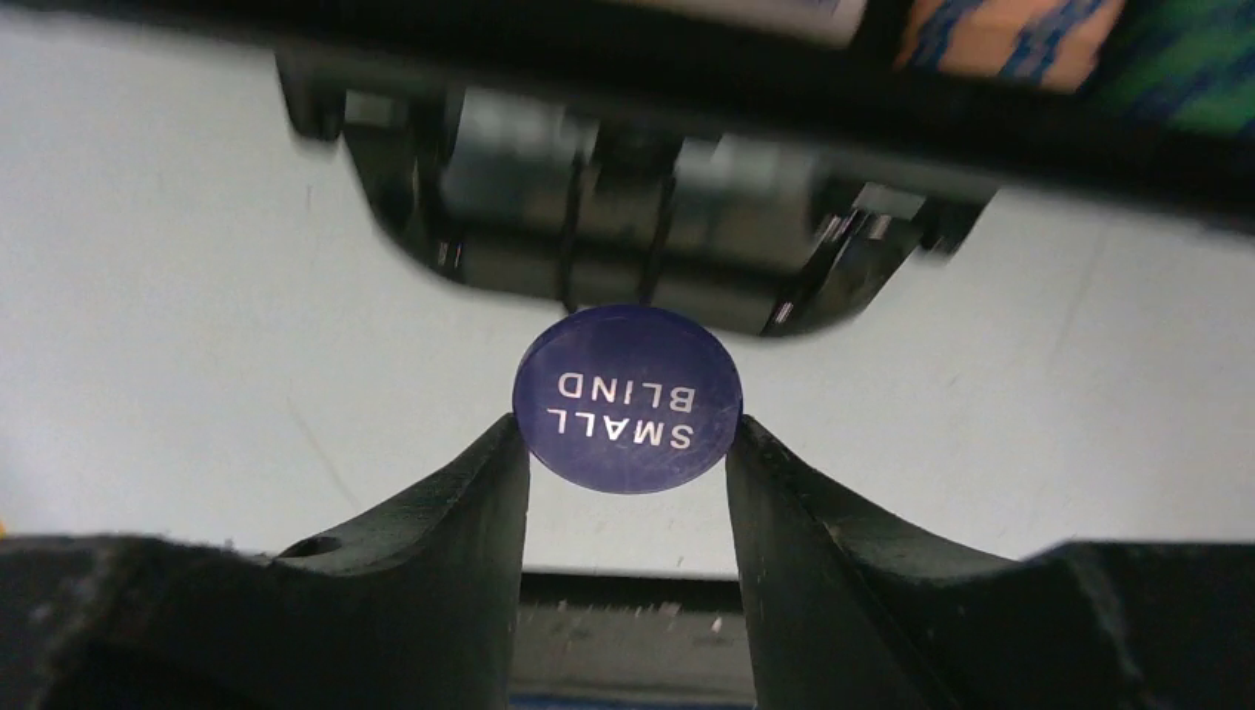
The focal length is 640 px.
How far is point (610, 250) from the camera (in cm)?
17.1
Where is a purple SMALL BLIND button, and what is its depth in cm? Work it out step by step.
Location: (625, 380)
Edges: (512, 399), (742, 399)
Apparent size = 742 - 512 = 230 px
Actual size ≈ 4.7 cm
Depth = focal length × actual size / apparent size = 640 × 4.7 / 230 = 13.1 cm
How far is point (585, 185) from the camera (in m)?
0.163
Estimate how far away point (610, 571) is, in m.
0.251
